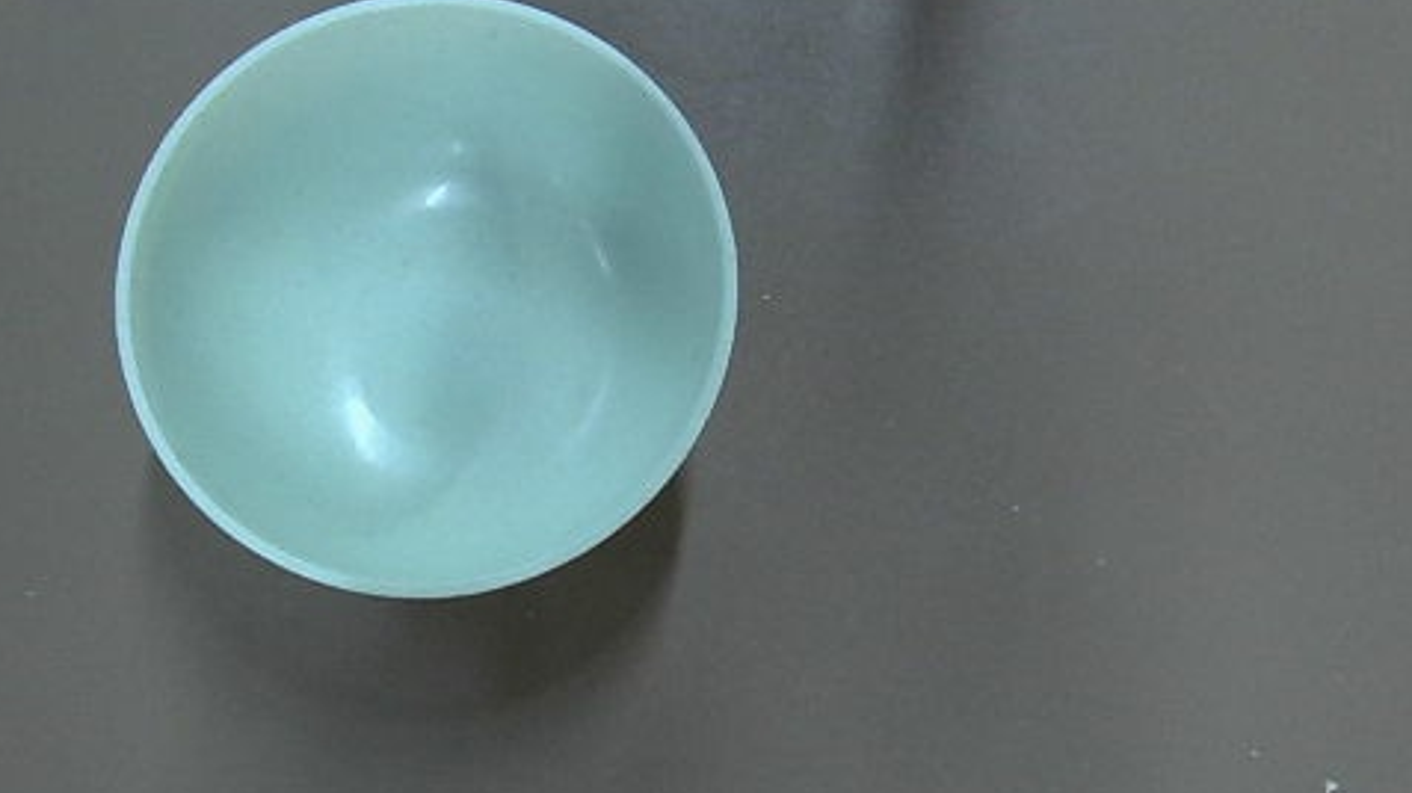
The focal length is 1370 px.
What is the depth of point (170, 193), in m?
0.31
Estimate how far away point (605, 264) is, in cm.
34.3
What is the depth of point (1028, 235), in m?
0.35
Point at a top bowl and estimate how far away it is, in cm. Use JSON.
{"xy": [427, 258], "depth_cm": 35.2}
